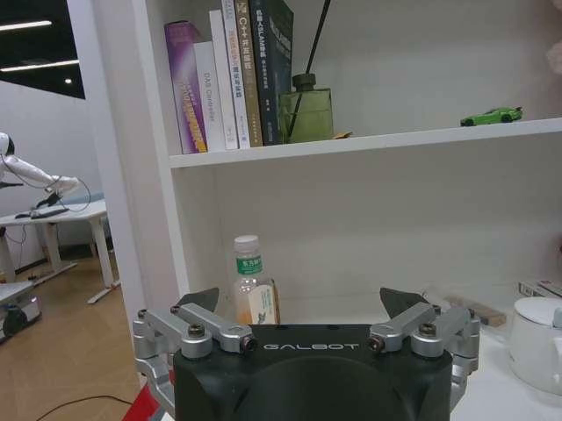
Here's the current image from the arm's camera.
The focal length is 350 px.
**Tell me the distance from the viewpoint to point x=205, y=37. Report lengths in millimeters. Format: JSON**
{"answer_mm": 694}

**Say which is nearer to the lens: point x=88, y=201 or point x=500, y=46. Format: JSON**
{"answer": "point x=500, y=46"}

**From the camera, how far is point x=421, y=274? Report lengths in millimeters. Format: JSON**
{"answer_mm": 770}

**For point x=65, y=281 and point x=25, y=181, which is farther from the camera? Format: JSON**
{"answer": "point x=65, y=281"}

